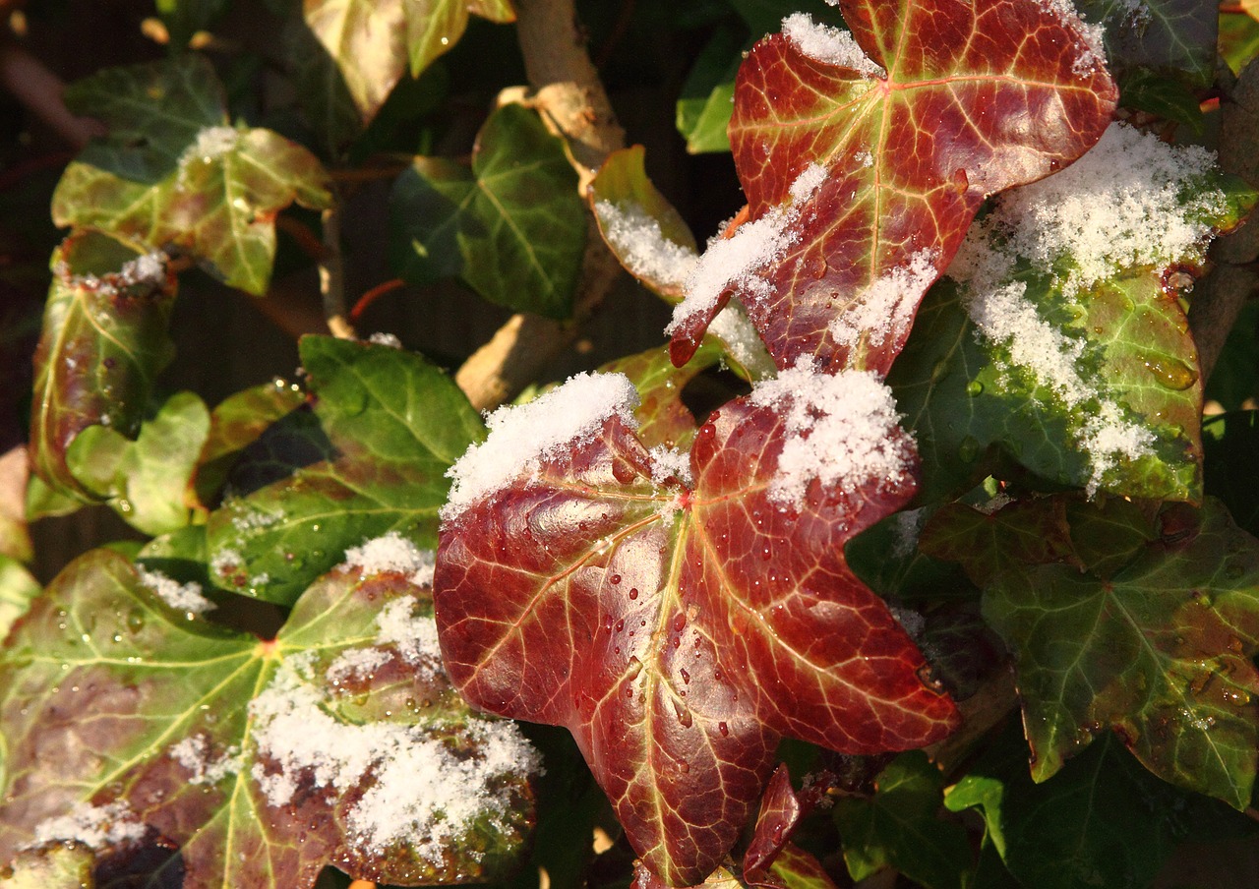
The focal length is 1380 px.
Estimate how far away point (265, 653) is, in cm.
13.7
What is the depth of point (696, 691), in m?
0.10
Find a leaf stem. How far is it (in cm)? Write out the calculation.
Pixel: (333, 272)
Endpoints: (332, 188), (337, 337)
Size in the image = sqrt((337 - 332)^2 + (337 - 188)^2) = 149 px
Actual size: about 1.8 cm
Depth = focal length * actual size / size in the image = 1380 * 1.8 / 149 = 16.7 cm
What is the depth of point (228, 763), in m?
0.13
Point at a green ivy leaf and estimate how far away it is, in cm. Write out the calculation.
Pixel: (184, 169)
Endpoints: (66, 101), (325, 207)
Size in the image = sqrt((325 - 66)^2 + (207 - 101)^2) = 280 px
Actual size: about 3.2 cm
Depth = focal length * actual size / size in the image = 1380 * 3.2 / 280 = 15.8 cm
